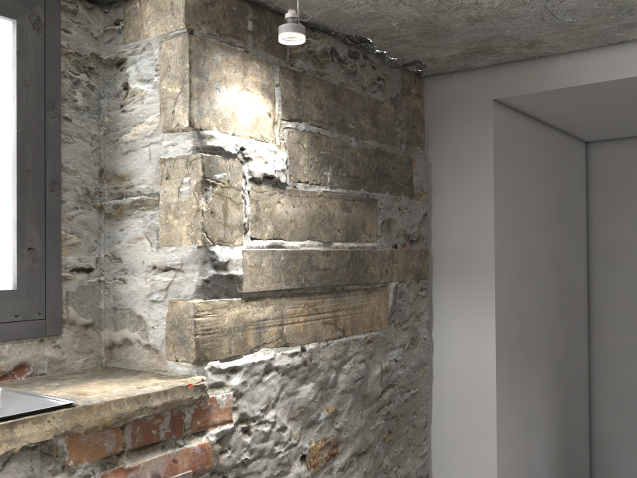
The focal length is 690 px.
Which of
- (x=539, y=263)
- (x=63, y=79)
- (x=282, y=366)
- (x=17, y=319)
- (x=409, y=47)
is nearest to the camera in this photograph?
(x=17, y=319)

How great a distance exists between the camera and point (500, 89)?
2.76m

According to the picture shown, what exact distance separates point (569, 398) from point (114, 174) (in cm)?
263

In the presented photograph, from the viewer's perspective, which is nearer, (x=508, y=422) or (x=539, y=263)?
(x=508, y=422)

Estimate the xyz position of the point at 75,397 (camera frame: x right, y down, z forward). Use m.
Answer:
(-0.57, 0.37, 1.62)

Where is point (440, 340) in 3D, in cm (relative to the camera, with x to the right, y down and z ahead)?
(51, 43, 290)

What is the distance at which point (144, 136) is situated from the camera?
195 centimetres

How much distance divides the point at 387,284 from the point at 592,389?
1.87 metres

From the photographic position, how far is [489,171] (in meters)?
2.78

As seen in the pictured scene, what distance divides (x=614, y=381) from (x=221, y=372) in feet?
8.86

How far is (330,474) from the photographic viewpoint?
229 cm

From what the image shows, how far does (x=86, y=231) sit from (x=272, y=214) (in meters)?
0.54

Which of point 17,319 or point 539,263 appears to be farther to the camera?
point 539,263

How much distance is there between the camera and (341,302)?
2377 mm

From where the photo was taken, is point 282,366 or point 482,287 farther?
point 482,287

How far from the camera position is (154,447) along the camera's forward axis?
5.58 feet

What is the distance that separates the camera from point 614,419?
377 centimetres

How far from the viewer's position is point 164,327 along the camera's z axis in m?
1.90

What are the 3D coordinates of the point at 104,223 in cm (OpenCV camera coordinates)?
(-63, -5, 203)

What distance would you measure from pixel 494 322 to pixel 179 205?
1.45 metres

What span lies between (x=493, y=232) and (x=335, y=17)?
109cm

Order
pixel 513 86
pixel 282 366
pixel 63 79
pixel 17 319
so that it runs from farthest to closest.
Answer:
pixel 513 86 → pixel 282 366 → pixel 63 79 → pixel 17 319

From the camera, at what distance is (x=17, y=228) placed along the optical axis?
5.95ft
